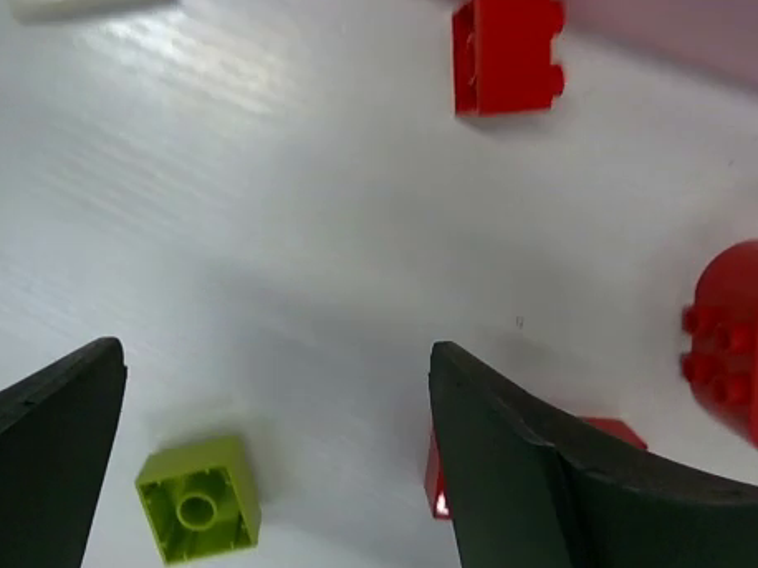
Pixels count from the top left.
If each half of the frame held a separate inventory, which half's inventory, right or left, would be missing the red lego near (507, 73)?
Left.
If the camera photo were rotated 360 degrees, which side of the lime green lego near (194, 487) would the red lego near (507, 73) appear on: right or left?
Right.
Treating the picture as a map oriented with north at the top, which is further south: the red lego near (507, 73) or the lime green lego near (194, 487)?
The lime green lego.
